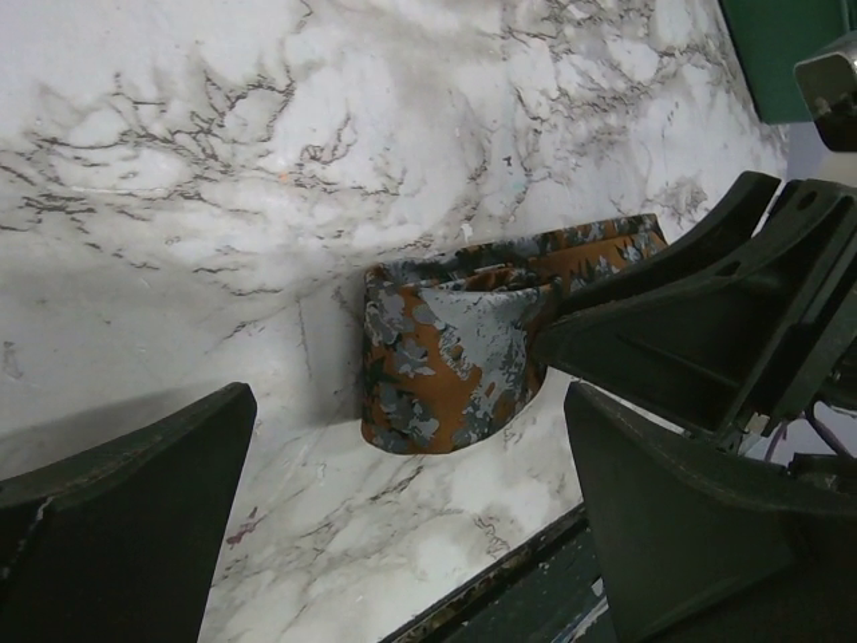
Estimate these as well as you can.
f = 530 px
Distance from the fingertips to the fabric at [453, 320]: 3.4 cm.
